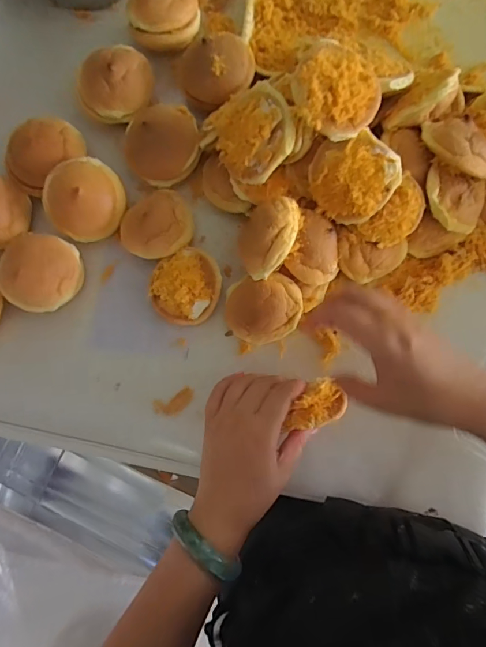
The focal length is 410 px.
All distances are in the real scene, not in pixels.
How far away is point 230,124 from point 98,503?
4.957 ft

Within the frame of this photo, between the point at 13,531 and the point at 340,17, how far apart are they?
1340 millimetres

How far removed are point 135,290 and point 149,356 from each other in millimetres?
75

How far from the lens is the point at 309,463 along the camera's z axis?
1.438 ft

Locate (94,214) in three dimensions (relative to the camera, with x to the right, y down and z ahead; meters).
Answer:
(-0.156, -0.114, 0.432)

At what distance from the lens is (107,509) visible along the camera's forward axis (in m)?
1.545

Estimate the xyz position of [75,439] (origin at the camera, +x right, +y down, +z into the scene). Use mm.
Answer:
(-183, 127, 448)

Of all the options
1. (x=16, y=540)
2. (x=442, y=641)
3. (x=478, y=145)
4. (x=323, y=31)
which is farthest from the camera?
(x=16, y=540)

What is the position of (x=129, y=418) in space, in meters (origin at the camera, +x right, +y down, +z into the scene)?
(-0.124, 0.104, 0.445)

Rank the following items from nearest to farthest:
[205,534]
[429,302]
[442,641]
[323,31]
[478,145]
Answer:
[442,641] → [205,534] → [478,145] → [429,302] → [323,31]

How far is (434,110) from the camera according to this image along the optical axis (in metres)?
0.401

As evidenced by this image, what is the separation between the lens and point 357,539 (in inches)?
12.90

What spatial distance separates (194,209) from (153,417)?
23.9 centimetres

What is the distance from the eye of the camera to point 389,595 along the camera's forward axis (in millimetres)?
263

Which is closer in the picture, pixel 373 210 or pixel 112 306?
pixel 373 210

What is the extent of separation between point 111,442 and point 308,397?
0.714 feet

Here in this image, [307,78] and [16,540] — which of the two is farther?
[16,540]

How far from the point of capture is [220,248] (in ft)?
1.523

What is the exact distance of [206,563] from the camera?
315 millimetres

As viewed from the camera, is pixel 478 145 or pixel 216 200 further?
pixel 216 200

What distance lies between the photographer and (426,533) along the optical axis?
0.333 m

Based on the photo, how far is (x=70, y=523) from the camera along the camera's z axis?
145.2 centimetres

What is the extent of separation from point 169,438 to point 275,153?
305 mm
